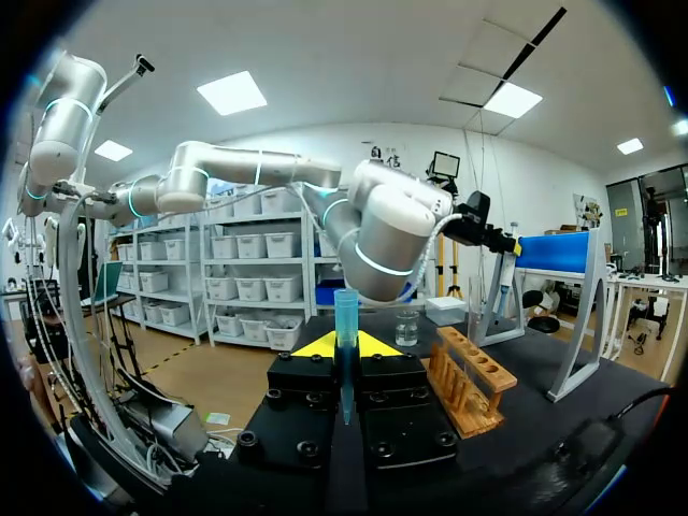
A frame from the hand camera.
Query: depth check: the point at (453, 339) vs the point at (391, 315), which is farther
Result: The point at (391, 315).
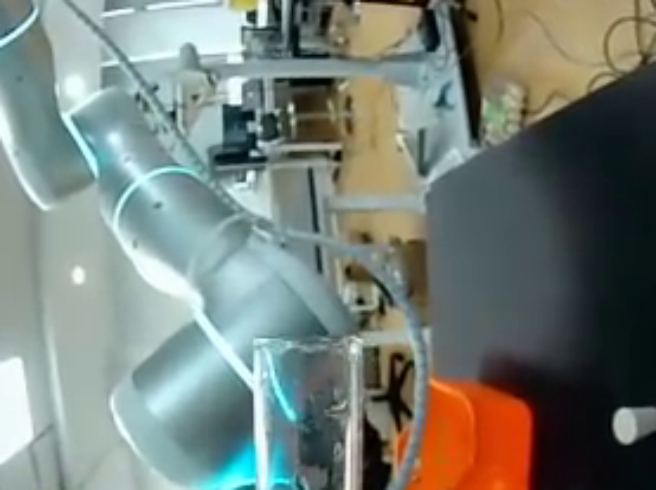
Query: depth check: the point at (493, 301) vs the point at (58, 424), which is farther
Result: The point at (58, 424).
